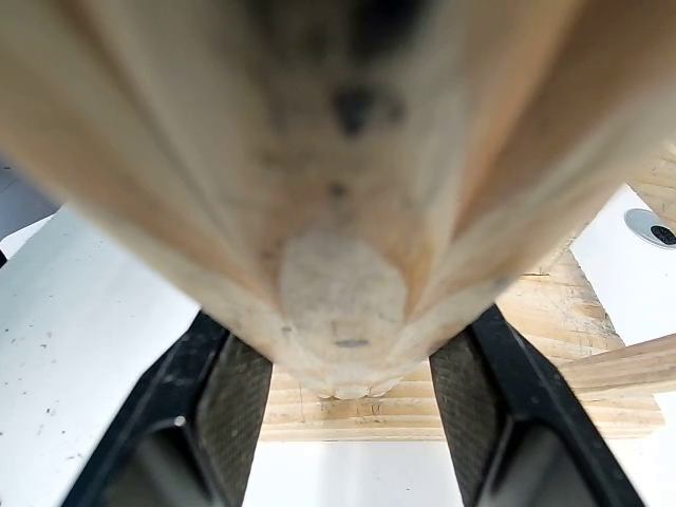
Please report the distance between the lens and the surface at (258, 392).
around 2.9in
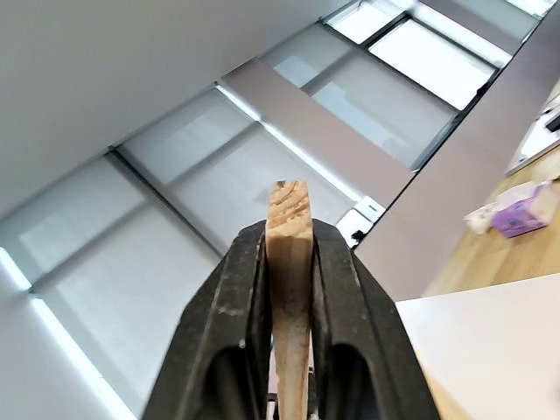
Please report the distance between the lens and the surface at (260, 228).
around 3.3in
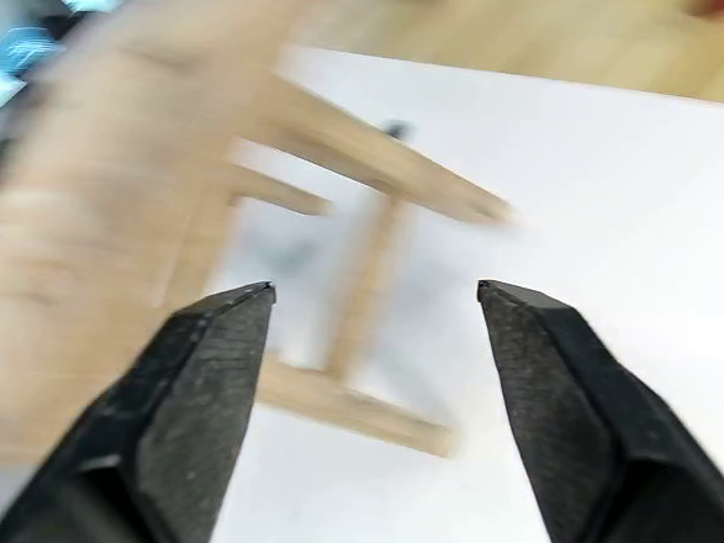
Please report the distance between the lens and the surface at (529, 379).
around 2.9in
